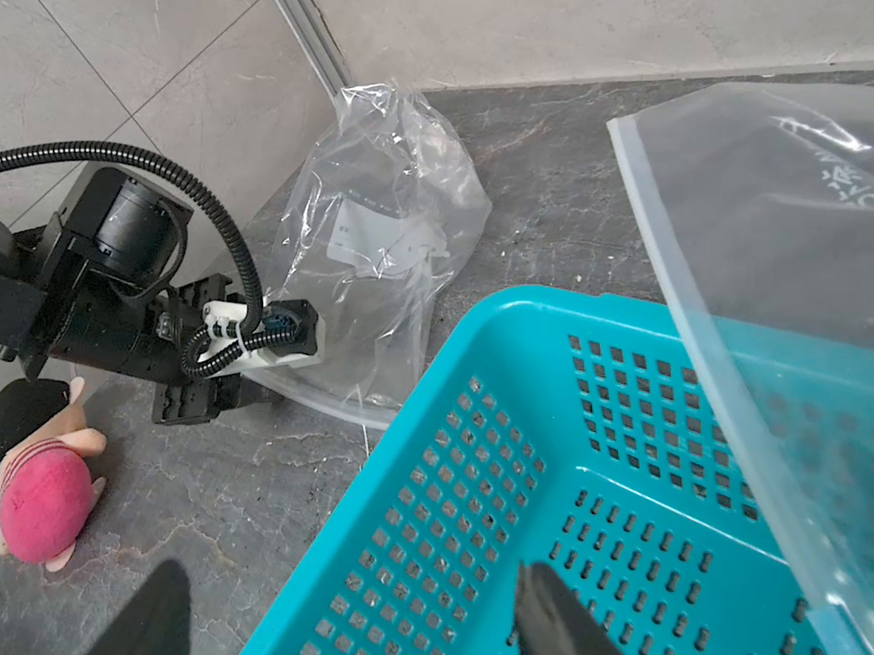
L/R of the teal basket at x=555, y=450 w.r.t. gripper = Right
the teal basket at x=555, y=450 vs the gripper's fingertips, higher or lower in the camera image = Higher
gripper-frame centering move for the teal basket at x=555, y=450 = Right: 0.108 meters, down: 0.151 meters
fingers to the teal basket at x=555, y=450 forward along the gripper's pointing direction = 0.186 meters
